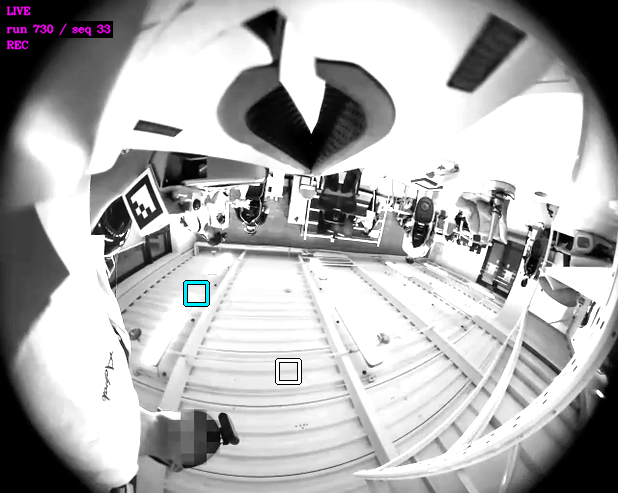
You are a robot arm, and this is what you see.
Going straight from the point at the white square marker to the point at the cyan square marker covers 242 cm.
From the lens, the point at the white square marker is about 147 cm away.
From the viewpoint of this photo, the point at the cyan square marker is 251 cm away.
